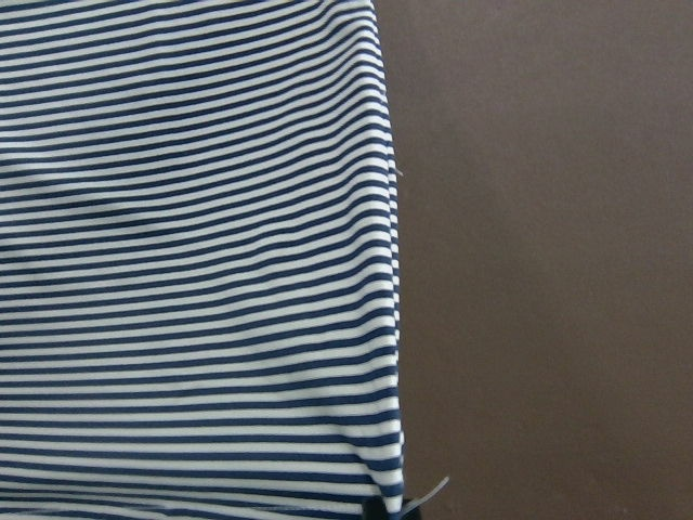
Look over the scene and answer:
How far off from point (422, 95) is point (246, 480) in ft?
0.597

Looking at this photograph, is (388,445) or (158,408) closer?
(388,445)

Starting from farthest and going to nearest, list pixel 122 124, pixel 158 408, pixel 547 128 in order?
pixel 122 124, pixel 547 128, pixel 158 408

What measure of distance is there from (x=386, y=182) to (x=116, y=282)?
5.19 inches

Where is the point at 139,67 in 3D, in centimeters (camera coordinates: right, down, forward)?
(-10.7, -9.8, 25.6)

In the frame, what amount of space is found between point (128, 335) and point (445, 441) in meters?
0.152

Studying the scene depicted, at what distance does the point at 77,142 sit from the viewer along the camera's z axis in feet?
0.825

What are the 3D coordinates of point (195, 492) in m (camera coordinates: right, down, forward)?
(-0.058, 0.089, 0.190)

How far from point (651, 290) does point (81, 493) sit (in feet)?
0.837

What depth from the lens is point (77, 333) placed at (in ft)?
0.735

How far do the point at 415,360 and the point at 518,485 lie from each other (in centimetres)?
7.3

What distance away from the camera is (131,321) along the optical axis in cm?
22.3

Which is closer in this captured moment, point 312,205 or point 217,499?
point 217,499

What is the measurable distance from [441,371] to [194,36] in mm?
207

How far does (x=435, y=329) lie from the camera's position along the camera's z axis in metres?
0.234

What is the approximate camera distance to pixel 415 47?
236 mm

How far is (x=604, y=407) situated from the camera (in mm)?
225

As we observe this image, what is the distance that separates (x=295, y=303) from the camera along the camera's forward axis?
209 mm

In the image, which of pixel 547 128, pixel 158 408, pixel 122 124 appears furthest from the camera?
pixel 122 124

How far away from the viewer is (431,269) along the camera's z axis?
0.769 feet

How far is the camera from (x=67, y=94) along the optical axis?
259 mm

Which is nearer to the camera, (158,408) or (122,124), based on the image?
(158,408)

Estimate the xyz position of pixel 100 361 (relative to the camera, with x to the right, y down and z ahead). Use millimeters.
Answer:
(-108, 45, 218)
